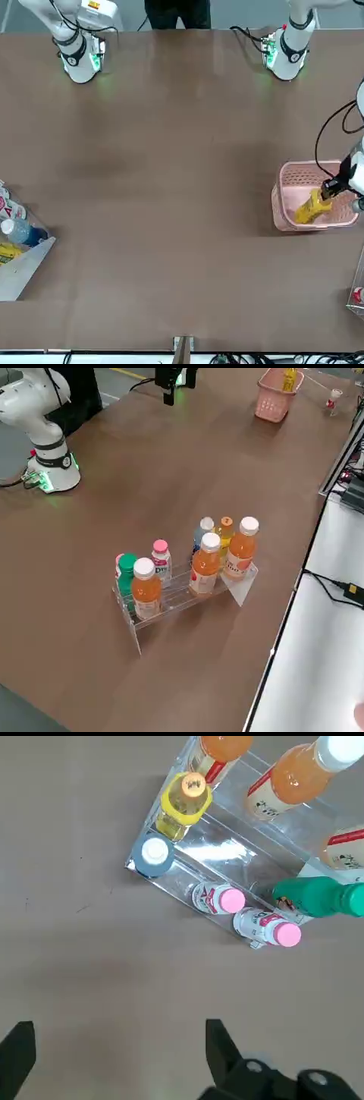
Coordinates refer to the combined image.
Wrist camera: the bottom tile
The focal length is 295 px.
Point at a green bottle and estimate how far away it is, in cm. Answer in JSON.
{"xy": [323, 897], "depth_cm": 42.6}
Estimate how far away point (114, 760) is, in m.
0.63
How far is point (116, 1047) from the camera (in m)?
0.70
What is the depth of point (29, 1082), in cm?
71.3
